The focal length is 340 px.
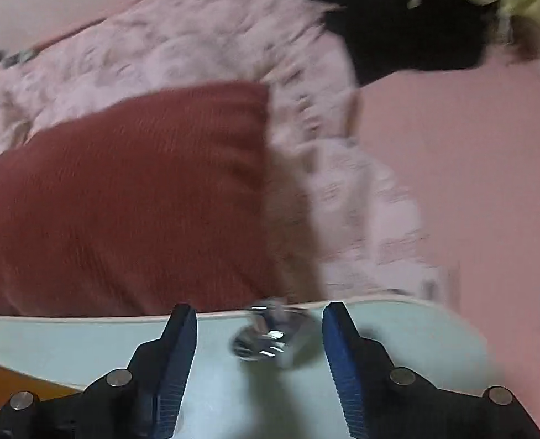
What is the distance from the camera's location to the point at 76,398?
0.217ft

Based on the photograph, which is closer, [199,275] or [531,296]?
[199,275]

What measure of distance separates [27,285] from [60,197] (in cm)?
6.3

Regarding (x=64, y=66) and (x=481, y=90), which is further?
(x=64, y=66)

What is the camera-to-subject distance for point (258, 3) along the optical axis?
2.211 ft

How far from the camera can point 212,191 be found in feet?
0.659

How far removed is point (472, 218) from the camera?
376 millimetres

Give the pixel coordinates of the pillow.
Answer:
(114, 203)

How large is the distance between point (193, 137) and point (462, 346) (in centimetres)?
20.0

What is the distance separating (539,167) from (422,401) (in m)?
0.522

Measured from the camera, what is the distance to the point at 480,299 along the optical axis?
1.047 ft

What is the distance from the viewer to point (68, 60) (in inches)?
26.14

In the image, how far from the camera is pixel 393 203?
35.1cm

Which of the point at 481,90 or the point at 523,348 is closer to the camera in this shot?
the point at 523,348

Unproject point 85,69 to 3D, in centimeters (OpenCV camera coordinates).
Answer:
(-41.3, -34.3, 63.4)

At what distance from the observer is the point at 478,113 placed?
1.551ft

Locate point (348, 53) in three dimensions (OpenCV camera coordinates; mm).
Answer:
(144, -301, 555)

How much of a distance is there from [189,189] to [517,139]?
0.521 meters
